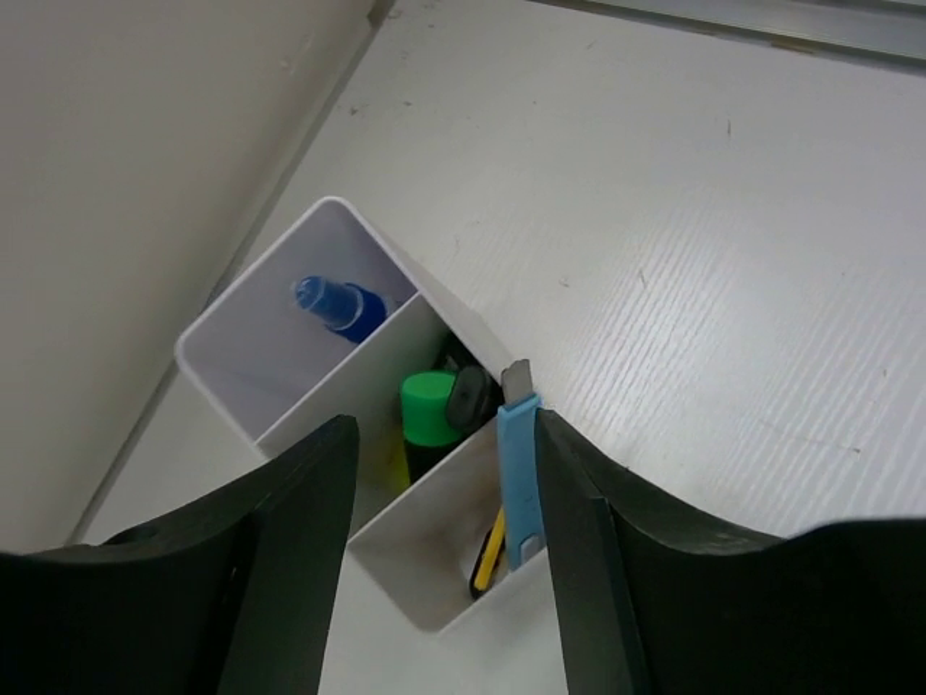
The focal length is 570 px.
Query: For a person standing where the camera is and facing the same way, which hand, right or left, is farther from the white container seen at (262,358)?
Result: right
Query: If the white container seen at (262,358) gets towed away from the middle of the image, which side goes first, left or right?
Result: left
